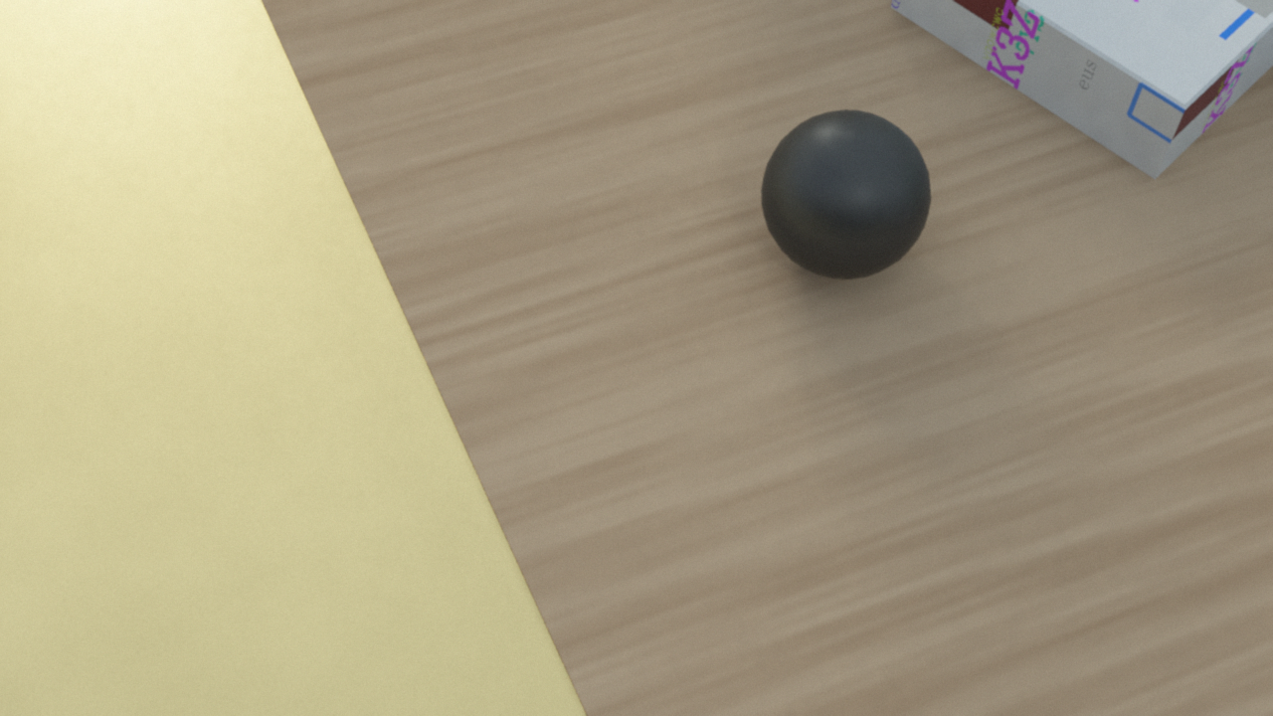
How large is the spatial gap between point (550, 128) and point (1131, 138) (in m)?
0.147

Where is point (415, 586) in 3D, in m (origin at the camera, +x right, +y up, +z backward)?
(-0.047, -0.049, -0.399)

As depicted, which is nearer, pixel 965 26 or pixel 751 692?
pixel 751 692

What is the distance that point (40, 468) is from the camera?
0.410 meters

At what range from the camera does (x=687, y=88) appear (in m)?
0.486

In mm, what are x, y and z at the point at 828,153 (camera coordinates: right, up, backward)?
(44, 46, -424)

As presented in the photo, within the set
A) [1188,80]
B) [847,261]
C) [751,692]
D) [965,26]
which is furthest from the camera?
[965,26]

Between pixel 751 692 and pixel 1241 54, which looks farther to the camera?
pixel 1241 54

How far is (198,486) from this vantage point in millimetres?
410

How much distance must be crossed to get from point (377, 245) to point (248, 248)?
31 millimetres

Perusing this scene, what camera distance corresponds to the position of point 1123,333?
1.469 ft

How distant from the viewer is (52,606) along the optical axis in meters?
0.391

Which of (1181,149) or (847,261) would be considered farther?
(1181,149)

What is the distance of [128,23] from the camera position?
0.489 meters

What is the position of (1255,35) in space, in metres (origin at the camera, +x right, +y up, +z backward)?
(0.156, 0.081, -0.471)

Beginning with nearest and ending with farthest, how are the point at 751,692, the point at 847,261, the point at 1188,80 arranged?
the point at 751,692 → the point at 847,261 → the point at 1188,80

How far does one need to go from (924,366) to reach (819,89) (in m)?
0.090

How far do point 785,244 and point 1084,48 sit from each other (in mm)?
97

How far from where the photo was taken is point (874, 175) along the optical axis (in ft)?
1.385

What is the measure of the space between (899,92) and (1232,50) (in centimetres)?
8.3

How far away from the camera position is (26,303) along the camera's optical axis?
1.428 feet

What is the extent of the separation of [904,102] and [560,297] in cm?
11.1

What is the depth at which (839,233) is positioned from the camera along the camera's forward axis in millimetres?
425
